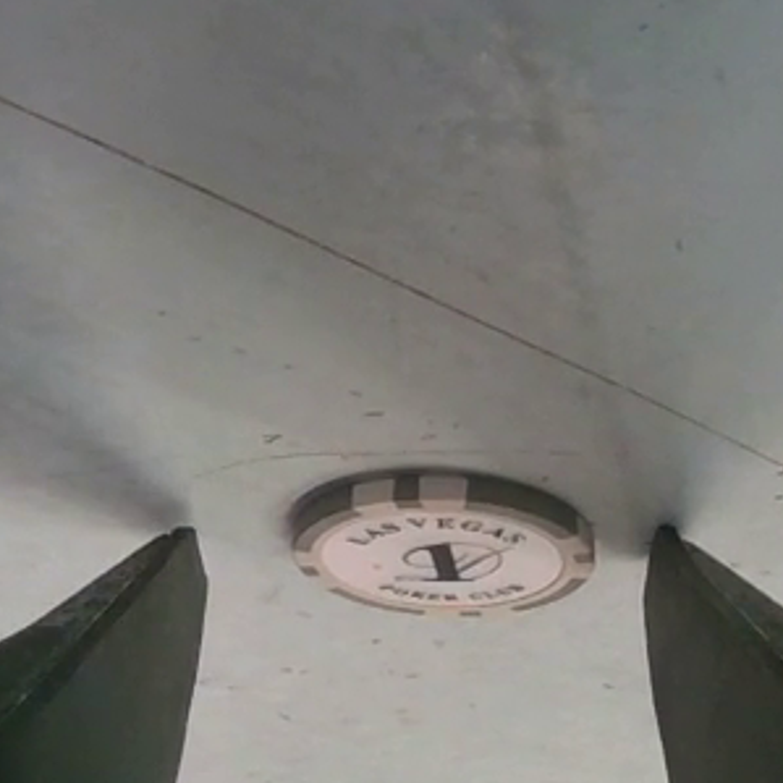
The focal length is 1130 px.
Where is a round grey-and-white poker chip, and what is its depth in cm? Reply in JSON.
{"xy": [428, 540], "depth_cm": 14.4}
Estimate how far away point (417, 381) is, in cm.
11.7
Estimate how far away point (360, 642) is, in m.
0.190
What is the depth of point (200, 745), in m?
0.257
